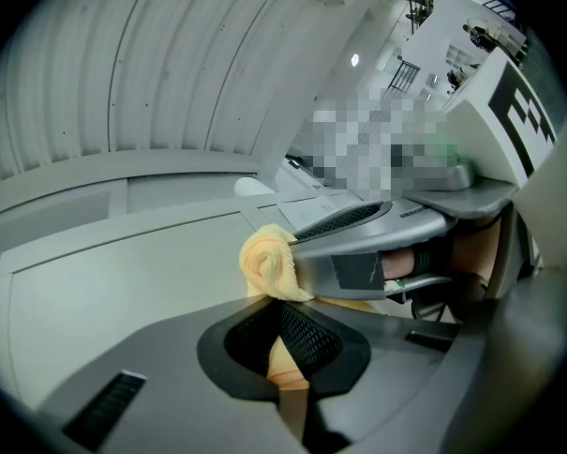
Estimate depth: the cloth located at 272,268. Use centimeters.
Around 7 centimeters

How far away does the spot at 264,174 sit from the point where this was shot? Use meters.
Around 1.40 meters

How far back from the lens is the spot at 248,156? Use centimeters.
Around 136 centimeters

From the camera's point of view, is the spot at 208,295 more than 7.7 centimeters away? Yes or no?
Yes

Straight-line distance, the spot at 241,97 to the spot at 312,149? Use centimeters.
Around 450 centimeters

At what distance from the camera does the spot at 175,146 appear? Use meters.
Around 0.82 meters

